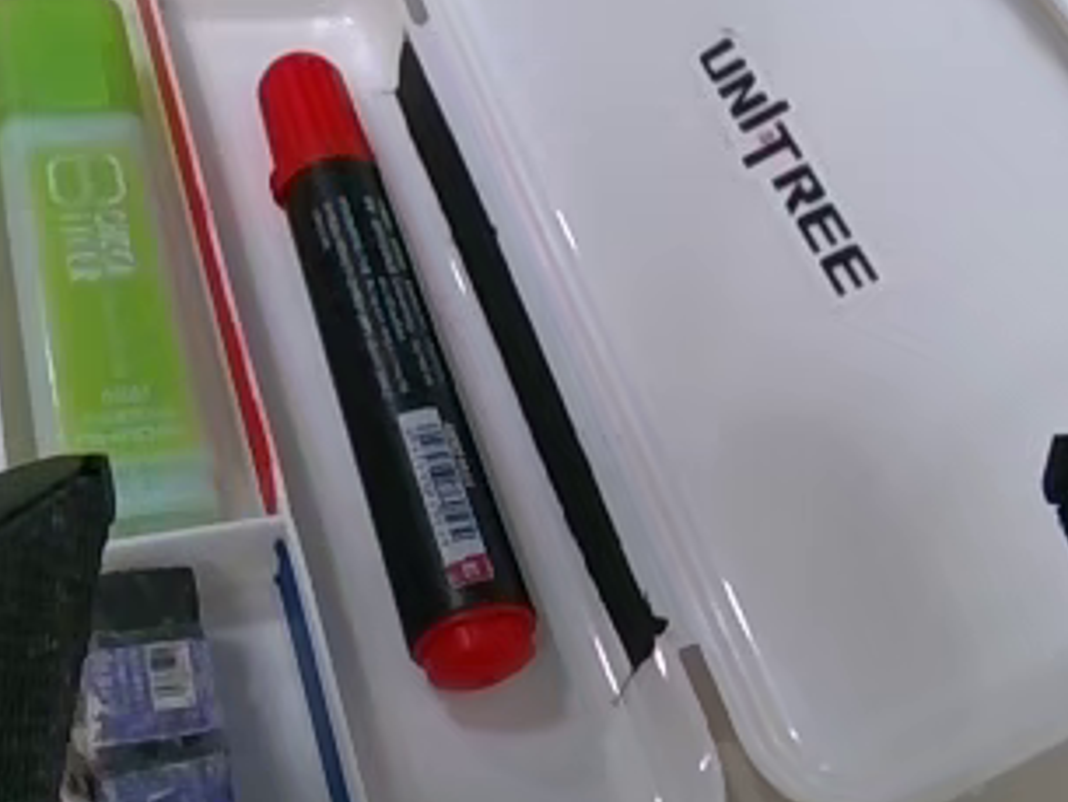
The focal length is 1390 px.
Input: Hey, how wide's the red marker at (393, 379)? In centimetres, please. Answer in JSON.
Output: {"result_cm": 1.8}
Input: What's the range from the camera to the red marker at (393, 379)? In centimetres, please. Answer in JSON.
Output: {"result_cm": 22.1}
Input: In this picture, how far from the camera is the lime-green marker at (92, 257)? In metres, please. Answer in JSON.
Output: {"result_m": 0.227}
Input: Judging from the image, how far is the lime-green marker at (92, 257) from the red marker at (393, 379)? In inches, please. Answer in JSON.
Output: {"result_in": 2.1}
